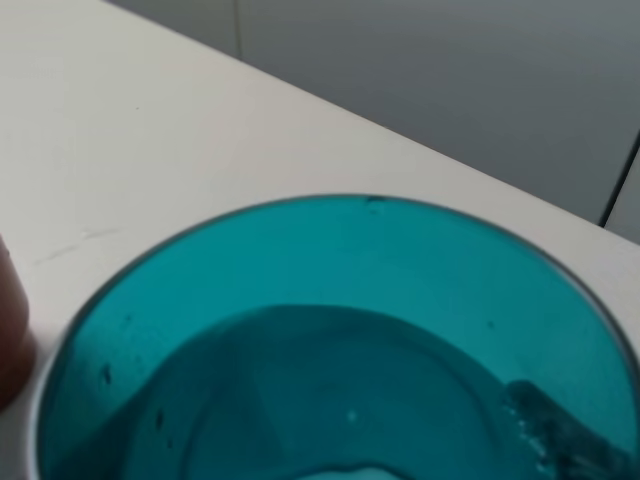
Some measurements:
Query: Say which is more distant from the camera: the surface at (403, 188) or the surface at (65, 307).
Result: the surface at (403, 188)
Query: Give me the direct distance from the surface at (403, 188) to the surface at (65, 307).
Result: 18.3 cm
